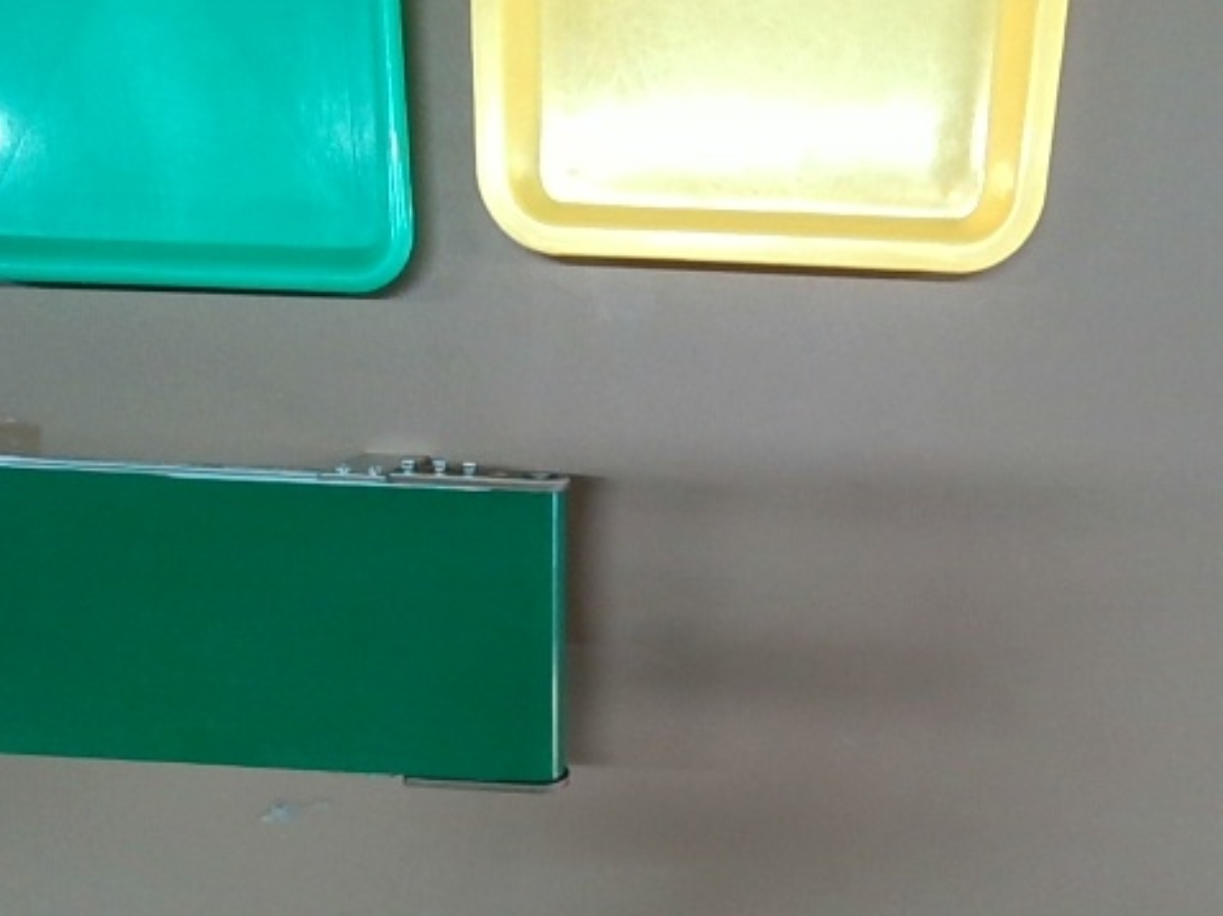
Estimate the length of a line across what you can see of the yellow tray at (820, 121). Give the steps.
Actual span: about 26.6 cm
Edges: (477, 122), (1052, 122)
Apparent span = 1052 - 477 = 575 px
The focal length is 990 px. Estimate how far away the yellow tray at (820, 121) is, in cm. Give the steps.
Distance from the camera = focal length * actual span / apparent span = 990 * 26.6 / 575 = 45.8 cm
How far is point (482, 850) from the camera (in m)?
0.592
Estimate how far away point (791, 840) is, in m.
0.586
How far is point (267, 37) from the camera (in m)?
0.467
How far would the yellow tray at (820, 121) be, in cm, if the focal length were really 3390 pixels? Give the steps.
Distance from the camera = focal length * actual span / apparent span = 3390 * 26.6 / 575 = 156.8 cm
